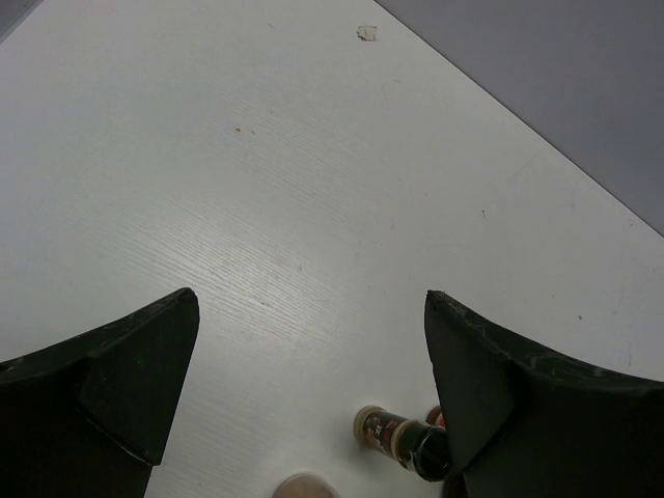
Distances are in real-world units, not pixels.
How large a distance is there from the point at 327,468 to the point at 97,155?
0.35m

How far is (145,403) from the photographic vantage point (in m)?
0.11

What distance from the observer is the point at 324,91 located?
456mm

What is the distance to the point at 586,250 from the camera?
1.906 feet

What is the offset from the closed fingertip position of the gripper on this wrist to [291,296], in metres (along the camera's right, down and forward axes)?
(-0.027, 0.026, 0.250)

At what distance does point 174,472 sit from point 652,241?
750 mm

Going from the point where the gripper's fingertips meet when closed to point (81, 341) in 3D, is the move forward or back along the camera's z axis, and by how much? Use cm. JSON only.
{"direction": "back", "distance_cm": 5.6}

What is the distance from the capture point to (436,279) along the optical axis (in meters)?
0.47

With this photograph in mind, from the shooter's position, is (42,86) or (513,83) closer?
(42,86)

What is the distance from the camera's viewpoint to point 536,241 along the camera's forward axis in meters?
0.54

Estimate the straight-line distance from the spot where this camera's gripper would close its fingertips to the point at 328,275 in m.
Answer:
0.27

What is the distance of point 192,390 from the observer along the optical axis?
0.35 m

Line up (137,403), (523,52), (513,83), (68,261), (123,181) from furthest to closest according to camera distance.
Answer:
(513,83) > (523,52) > (123,181) > (68,261) > (137,403)

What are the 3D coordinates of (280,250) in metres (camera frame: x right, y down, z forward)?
(-0.043, -0.002, 0.404)

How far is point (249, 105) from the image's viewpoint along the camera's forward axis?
1.370ft

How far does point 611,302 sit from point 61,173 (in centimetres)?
69.7

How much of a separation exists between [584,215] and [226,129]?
52.0 cm

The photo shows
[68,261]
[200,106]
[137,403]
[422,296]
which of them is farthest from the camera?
[422,296]

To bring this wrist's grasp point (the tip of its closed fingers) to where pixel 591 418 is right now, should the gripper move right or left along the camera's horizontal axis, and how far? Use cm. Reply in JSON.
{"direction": "right", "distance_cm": 4.2}

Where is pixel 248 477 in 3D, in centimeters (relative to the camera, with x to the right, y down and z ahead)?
(-6.7, 19.8, 35.5)

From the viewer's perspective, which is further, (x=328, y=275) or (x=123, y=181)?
(x=328, y=275)

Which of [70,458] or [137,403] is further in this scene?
[137,403]

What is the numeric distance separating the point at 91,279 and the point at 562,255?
57.0cm

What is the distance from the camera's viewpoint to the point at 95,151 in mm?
354

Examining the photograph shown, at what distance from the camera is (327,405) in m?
0.39

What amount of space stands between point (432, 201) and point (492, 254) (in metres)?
0.11

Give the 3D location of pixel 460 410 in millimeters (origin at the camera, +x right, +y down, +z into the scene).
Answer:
(37, 42, 109)
